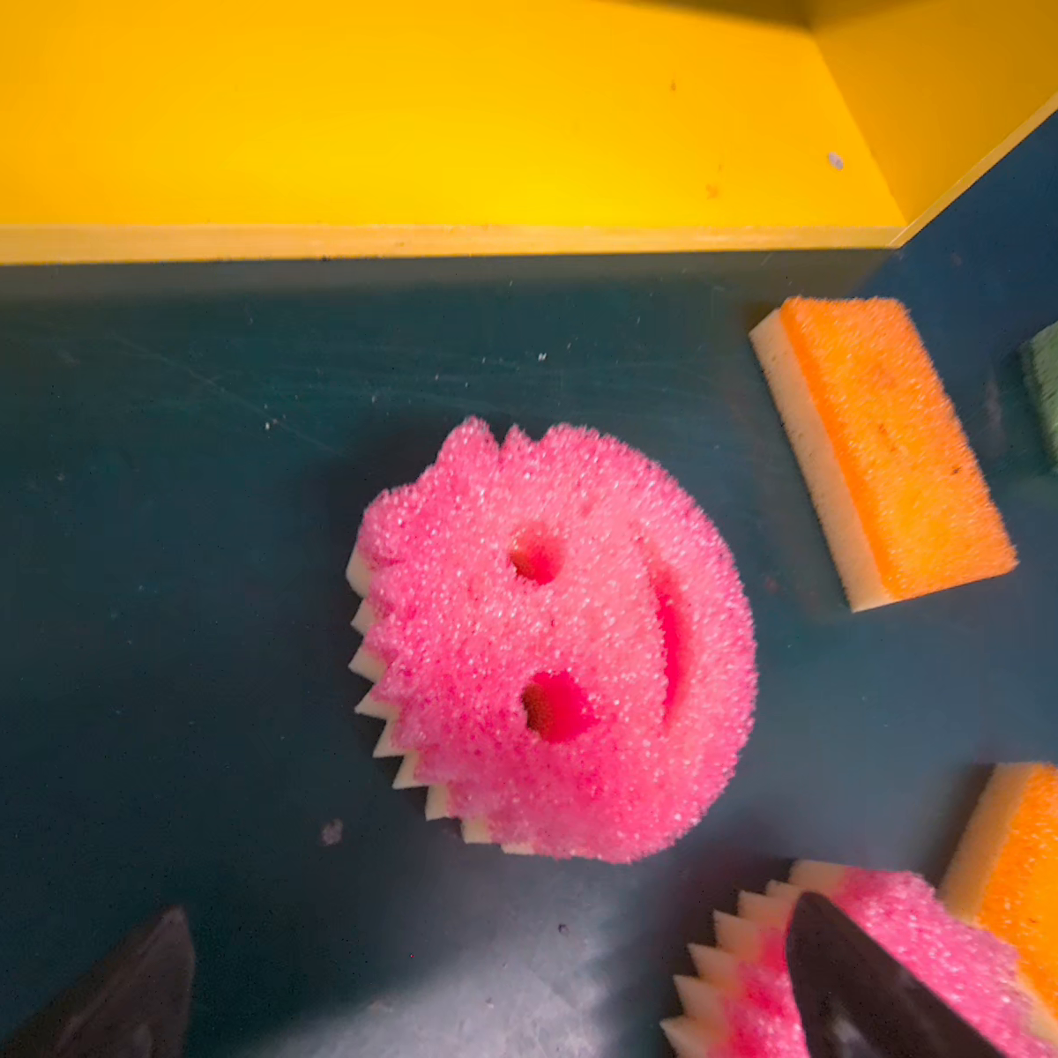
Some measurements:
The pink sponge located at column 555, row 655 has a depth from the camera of 136 mm.
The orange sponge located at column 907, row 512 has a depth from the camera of 215 mm.
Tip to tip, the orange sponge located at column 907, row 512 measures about 111 mm.
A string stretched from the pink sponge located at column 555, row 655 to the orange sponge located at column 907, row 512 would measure 164 mm.
